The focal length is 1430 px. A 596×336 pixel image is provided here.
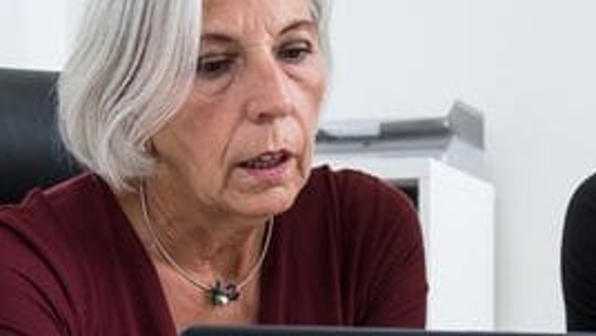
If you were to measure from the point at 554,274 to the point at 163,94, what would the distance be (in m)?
1.52

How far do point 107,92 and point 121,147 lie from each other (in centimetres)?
5

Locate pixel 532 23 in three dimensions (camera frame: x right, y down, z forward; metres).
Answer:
(0.43, -0.27, 2.62)

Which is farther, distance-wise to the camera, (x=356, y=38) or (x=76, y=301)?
(x=356, y=38)

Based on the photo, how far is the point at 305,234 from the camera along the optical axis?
52.8 inches

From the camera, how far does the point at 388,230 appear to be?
53.0 inches

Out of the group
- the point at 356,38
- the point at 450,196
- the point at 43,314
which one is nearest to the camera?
the point at 43,314

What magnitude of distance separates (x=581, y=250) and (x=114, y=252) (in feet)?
1.42

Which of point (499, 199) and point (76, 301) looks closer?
point (76, 301)

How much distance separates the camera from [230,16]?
1.22 metres

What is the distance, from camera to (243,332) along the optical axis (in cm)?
58

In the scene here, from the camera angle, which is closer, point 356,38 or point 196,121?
point 196,121

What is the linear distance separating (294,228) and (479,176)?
1.27 metres

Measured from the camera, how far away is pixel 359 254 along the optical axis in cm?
133

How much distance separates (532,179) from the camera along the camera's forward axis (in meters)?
2.59

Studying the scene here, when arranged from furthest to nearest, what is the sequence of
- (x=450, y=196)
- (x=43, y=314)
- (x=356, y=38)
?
(x=356, y=38), (x=450, y=196), (x=43, y=314)

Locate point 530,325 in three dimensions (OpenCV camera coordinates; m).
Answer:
(0.42, 0.29, 2.59)

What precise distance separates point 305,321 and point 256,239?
9 cm

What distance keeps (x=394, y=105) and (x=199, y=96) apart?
1.54 metres

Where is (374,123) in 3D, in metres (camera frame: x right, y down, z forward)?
(0.12, -0.07, 2.34)

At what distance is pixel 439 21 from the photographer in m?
2.71

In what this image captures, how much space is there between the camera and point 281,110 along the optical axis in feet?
3.94

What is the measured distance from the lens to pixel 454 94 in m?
2.67
